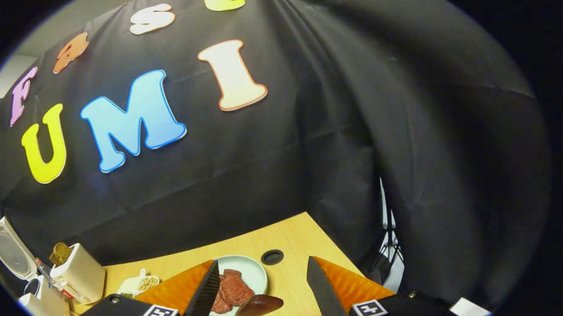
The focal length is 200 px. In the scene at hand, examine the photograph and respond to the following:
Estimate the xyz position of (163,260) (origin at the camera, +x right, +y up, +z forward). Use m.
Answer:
(-0.350, -0.340, 0.431)

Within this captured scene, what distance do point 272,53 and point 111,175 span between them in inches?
28.62

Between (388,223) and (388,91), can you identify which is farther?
(388,223)

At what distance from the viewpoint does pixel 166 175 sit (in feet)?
1.766

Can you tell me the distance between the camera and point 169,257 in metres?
0.439

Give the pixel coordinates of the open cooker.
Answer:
(41, 305)

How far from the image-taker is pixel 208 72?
0.559 meters

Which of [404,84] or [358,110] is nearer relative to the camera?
[404,84]

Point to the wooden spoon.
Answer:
(247,315)

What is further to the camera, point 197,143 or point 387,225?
point 387,225

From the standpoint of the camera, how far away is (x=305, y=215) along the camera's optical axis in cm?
53.2

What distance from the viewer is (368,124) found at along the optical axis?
1.626 feet

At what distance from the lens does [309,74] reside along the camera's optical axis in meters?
0.629

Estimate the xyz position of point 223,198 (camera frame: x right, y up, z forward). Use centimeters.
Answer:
(-18.9, -14.7, 60.5)

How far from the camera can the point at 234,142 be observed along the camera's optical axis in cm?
60.2

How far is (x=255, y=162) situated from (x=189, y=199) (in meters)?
0.257

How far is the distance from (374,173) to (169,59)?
2.678 ft

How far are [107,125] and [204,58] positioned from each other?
0.410 meters

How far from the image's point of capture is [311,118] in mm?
647
